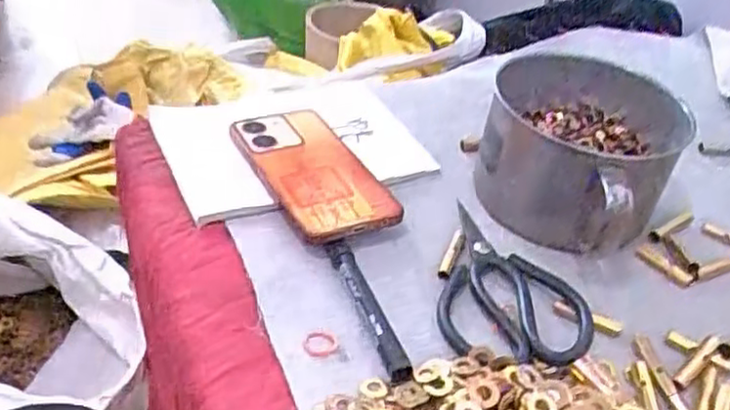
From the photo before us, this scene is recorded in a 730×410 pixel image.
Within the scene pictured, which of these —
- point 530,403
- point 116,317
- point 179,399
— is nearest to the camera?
point 530,403

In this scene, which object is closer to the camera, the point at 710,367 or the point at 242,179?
the point at 710,367

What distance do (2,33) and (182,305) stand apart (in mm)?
1022

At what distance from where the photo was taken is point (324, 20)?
5.122 ft

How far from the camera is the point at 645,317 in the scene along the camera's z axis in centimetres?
46.7

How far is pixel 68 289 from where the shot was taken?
707 mm

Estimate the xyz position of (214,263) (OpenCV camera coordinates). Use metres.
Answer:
(-0.099, 0.038, 0.467)

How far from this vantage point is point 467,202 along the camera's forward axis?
0.533 metres

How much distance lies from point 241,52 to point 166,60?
0.609 feet

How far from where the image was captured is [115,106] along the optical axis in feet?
3.380

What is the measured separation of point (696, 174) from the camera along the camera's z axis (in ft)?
1.941

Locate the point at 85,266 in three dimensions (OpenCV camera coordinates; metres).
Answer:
(-0.276, 0.060, 0.697)

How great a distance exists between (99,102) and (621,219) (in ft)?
2.727

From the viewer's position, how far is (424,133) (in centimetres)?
62.8

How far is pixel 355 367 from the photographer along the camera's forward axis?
1.370 ft

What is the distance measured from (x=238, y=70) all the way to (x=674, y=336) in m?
0.856

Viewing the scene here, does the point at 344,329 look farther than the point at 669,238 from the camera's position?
No

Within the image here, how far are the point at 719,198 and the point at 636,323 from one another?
7.27 inches

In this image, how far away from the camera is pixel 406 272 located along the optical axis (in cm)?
47.2

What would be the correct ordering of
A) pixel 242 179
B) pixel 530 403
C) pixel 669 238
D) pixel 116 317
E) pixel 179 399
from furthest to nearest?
pixel 116 317 > pixel 242 179 > pixel 669 238 > pixel 179 399 > pixel 530 403

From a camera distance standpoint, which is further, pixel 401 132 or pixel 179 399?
pixel 401 132

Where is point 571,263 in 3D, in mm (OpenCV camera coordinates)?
(144, 41, 498)

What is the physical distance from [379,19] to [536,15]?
205 millimetres
